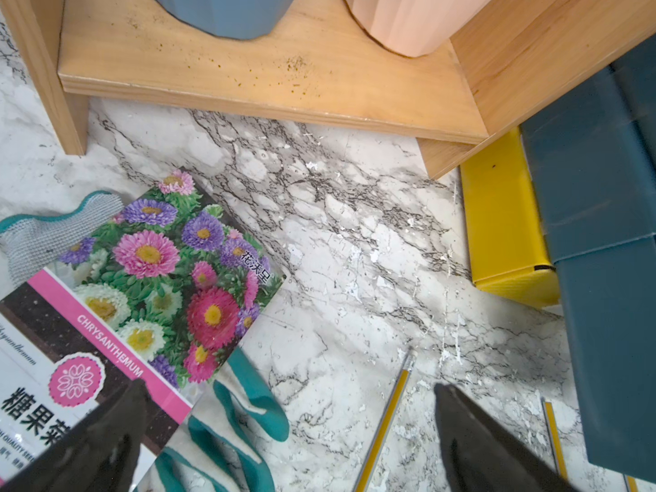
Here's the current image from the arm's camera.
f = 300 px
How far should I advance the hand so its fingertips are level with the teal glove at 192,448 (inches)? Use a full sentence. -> Counting only the direction the gripper points, the teal glove at 192,448 is ahead of the jaw tips by 1.3 inches.
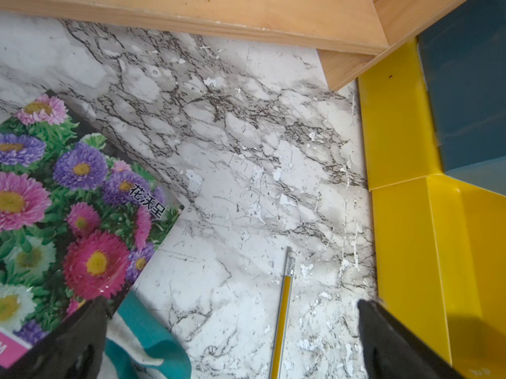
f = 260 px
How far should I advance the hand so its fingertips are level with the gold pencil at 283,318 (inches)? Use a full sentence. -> Counting only the direction the gripper points, the gold pencil at 283,318 is ahead of the jaw tips by 2.8 inches.
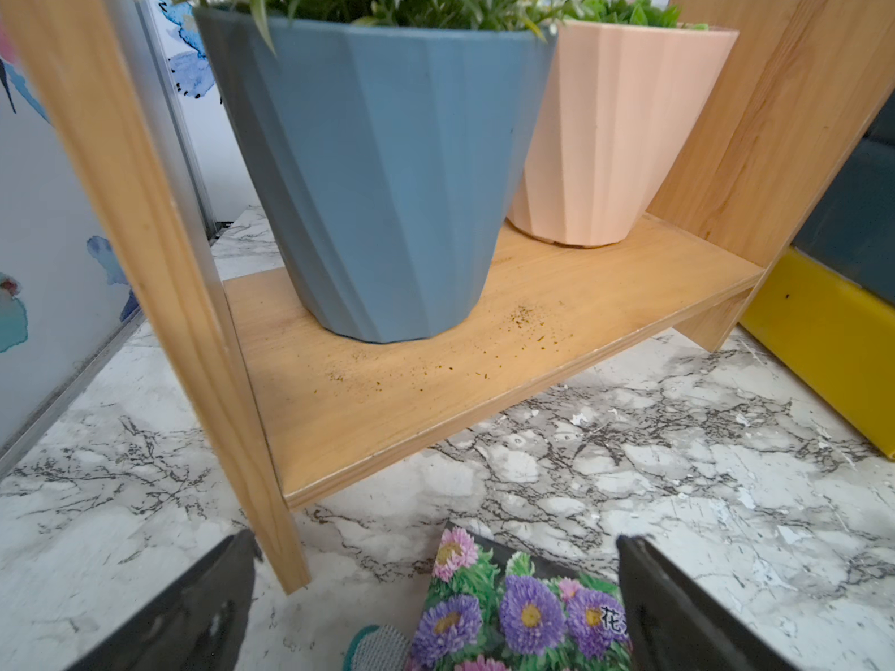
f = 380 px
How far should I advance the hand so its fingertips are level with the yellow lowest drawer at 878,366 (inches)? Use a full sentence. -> Counting only the direction the gripper points, the yellow lowest drawer at 878,366 is ahead of the jaw tips by 5.9 inches.
